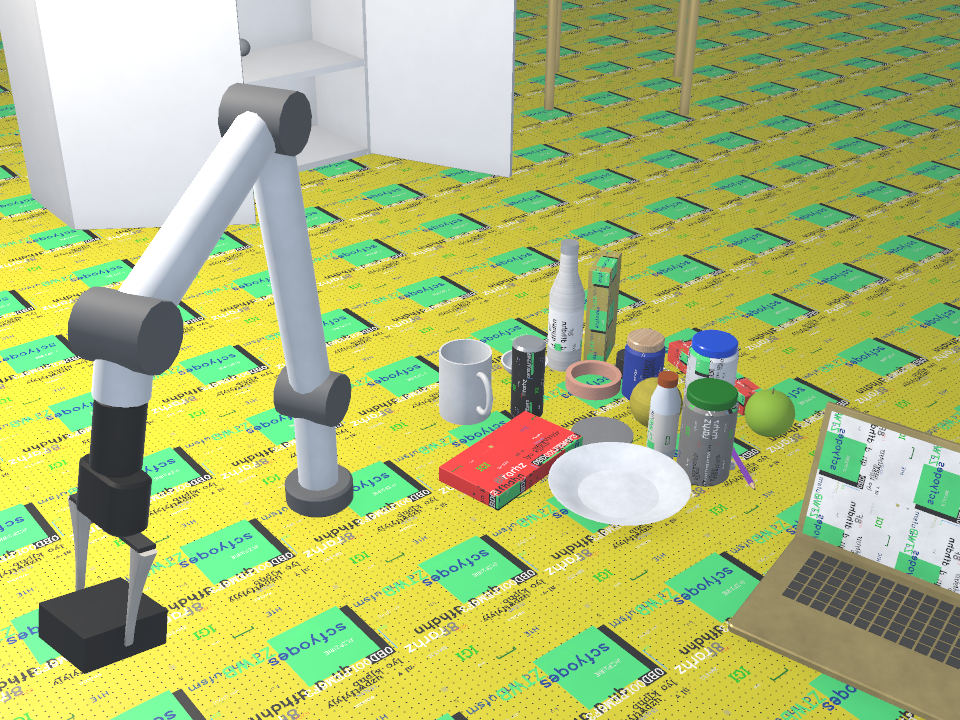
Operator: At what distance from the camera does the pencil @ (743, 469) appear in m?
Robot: 1.76
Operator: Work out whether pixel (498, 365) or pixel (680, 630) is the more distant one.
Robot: pixel (498, 365)
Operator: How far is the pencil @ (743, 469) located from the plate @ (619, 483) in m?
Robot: 0.19
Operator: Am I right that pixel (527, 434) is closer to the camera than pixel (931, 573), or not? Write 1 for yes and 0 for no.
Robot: 0
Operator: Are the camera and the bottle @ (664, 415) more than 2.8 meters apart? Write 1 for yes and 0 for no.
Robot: 0
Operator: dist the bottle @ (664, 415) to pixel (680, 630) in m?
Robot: 0.39
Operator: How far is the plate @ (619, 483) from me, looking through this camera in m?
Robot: 1.74
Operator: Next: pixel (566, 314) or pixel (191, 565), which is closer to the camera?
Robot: pixel (191, 565)
